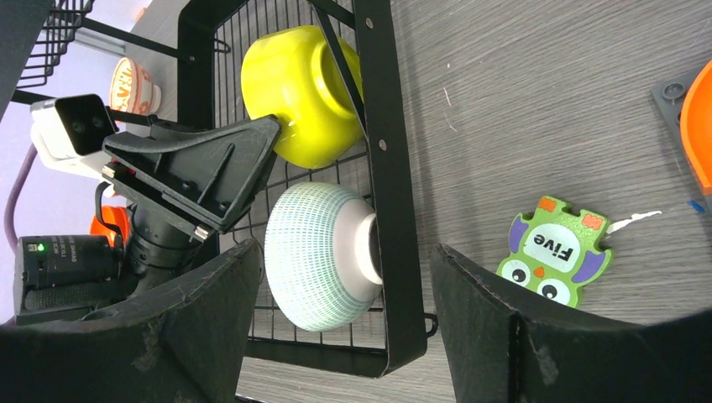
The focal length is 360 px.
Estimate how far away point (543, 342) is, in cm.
6.3
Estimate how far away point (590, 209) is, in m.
0.22
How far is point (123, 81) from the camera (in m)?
0.64
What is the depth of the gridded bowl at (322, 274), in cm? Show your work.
Actual span ≈ 9.9 cm
Edge pixels: (314, 182), (329, 329)
Span in pixels = √((329 − 314)² + (329 − 182)²) = 148 px
Distance from the camera = focal length × actual span / span in pixels = 360 × 9.9 / 148 = 24.1 cm
